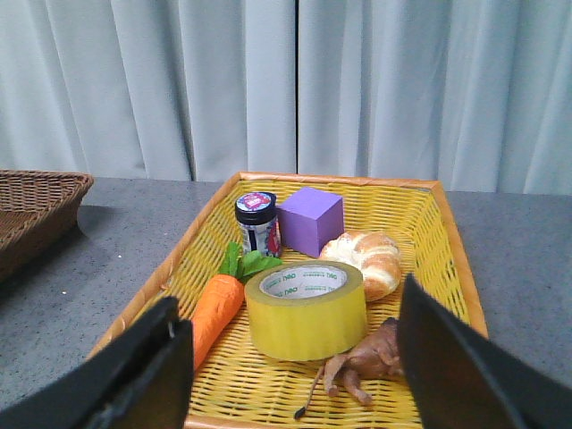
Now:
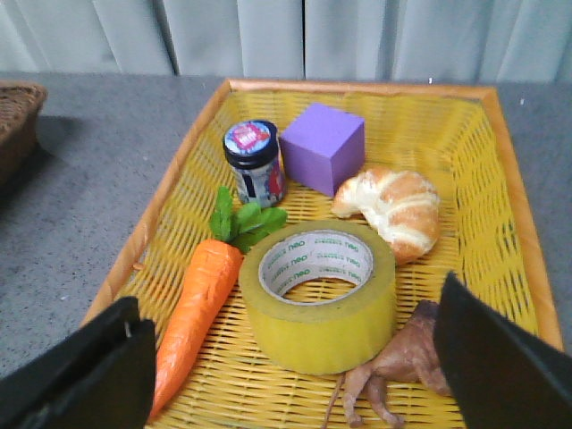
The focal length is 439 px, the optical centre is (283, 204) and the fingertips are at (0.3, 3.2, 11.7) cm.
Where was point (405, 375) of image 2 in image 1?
[373, 368]
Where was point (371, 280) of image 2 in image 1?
[345, 285]
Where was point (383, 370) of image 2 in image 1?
[355, 360]
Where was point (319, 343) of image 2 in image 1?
[305, 327]
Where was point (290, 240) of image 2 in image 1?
[284, 272]
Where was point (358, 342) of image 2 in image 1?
[335, 331]
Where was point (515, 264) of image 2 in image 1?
[454, 286]
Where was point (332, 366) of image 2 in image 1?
[315, 353]
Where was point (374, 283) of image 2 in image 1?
[347, 286]
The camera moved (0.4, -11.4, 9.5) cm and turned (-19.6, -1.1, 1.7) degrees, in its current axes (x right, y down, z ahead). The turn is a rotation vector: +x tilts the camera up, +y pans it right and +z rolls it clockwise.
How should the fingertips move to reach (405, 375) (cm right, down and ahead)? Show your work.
In image 1: (373, 368)
Lens distortion: small
Without the rotation = (373, 368) rotated by (19.6, 1.1, -1.7) degrees = (378, 208)
Parallax in y = 208 − 375 = -167 px
Pixels from centre = 208 − 204 = 4 px
Depth = (focal length × move down − pixels from centre × move ahead) / parallax = (439 × (-11.4) − 4 × 9.5) / (-167) = (-5004.6 − 38) / (-167) = -5042.6 / (-167) = 30.2 cm
Right of the camera = (x − centre x) × depth / focal length = (405 − 283) × 30.2 / 439 = 8.4 cm
Down from the camera = (y − centre y) × depth / focal length = (375 − 204) × 30.2 / 439 = 11.8 cm
Offset = (right, down, depth) − fingertips = (8.4, 11.8, 30.2) − (0.3, 3.2, 11.7) = (8.1, 8.6, 18.5) cm
Would closing now pinch that exact spot? no
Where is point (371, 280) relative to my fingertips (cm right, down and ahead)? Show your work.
In image 1: (345, 285)
Lens distortion: small
Without the rotation = (345, 285) rotated by (19.6, 1.1, -1.7) degrees = (354, 131)
Parallax in y = 131 − 280 = -149 px
Pixels from centre = 131 − 204 = -73 px
Depth = (focal length × move down − pixels from centre × move ahead) / parallax = (439 × (-11.4) − (-73) × 9.5) / (-149) = (-5004.6 − (-693.5)) / (-149) = -4311.1 / (-149) = 28.9 cm
Right of the camera = (x − centre x) × depth / focal length = (371 − 283) × 28.9 / 439 = 5.8 cm
Down from the camera = (y − centre y) × depth / focal length = (280 − 204) × 28.9 / 439 = 5.0 cm
Offset = (right, down, depth) − fingertips = (5.8, 5.0, 28.9) − (0.3, 3.2, 11.7) = (5.5, 1.8, 17.2) cm
Would closing now pinch that exact spot? no
